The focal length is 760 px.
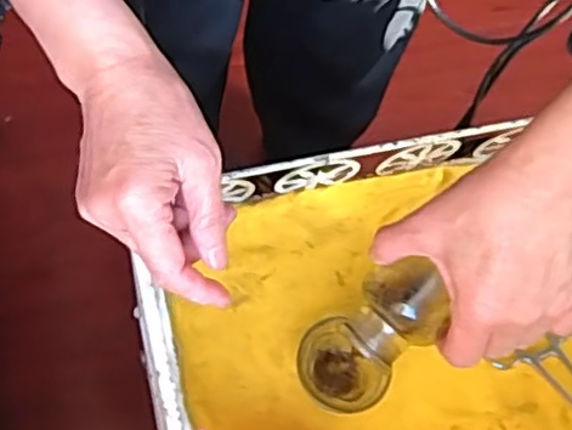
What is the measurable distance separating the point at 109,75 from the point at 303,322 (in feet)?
0.76

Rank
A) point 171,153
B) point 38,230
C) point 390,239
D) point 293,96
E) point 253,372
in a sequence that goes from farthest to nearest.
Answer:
point 38,230 > point 293,96 > point 253,372 > point 390,239 > point 171,153

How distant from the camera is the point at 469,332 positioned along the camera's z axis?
1.424 feet

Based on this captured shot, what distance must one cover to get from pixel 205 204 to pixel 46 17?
0.416 ft

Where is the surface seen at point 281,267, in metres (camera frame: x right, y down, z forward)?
(-0.004, 0.037, 0.542)

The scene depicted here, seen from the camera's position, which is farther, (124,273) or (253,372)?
(124,273)

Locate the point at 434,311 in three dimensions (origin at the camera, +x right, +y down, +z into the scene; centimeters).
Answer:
(9.1, 6.0, 49.6)

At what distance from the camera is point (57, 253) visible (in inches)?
49.38

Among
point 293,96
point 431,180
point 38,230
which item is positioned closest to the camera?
point 431,180

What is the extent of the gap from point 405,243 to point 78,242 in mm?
949

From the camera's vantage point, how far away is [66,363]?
3.965 ft

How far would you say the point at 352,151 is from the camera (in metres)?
0.50

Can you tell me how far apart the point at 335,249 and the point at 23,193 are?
815mm

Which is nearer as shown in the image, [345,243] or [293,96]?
[345,243]

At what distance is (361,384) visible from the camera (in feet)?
1.70

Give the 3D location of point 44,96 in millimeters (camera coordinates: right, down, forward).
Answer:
(-414, -203, 1264)

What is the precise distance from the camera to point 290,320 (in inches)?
20.93

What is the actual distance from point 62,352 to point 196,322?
0.77m

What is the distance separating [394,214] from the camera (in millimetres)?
569

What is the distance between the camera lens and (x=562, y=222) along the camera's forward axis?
40.0 centimetres

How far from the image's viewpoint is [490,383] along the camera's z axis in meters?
0.54

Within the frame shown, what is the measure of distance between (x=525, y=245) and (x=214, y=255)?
6.21 inches

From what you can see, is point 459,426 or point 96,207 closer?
point 96,207
